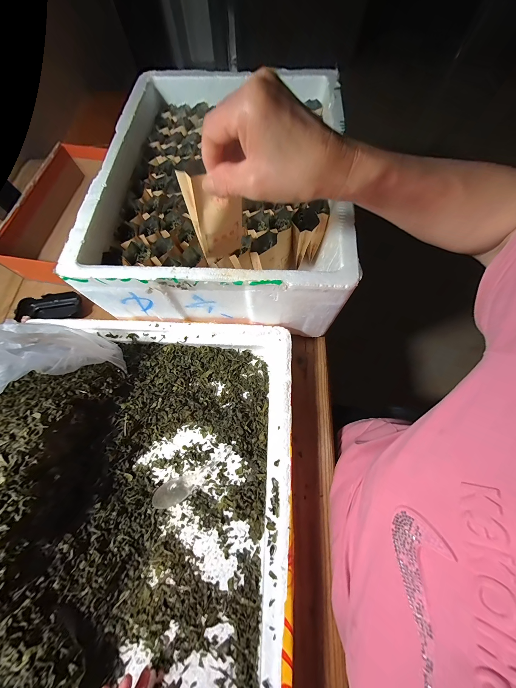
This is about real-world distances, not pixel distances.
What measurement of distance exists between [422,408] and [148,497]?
39.99 inches

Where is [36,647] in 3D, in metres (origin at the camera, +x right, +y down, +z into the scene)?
(-0.218, 0.297, 0.223)

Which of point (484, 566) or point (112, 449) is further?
point (112, 449)

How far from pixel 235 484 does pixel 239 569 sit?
0.306 ft

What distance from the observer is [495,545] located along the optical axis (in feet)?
0.446

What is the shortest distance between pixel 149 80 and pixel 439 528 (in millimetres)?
737

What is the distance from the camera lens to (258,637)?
25.8 cm

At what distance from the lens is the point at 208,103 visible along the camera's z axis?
44.6cm

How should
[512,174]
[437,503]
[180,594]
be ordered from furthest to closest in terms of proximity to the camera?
1. [180,594]
2. [512,174]
3. [437,503]

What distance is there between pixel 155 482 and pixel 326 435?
260 mm

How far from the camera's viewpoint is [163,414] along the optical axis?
338mm

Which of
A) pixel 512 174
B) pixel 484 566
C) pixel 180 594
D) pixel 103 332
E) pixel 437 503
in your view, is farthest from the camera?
pixel 103 332

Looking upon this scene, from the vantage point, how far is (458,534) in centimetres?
14.9

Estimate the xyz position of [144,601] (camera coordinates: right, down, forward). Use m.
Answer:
(-0.137, 0.310, 0.274)

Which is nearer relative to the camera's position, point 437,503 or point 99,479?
point 437,503

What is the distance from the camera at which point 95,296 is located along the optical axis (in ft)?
1.028

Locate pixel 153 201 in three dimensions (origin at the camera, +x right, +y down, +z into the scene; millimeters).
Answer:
(-171, -233, 372)

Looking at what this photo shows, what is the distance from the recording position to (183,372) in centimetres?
36.2

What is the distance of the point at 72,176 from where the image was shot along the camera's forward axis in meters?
0.512

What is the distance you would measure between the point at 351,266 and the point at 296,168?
5.58 inches

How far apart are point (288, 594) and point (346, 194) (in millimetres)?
402

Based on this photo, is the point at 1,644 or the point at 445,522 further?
the point at 1,644

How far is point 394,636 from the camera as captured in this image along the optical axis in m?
0.160
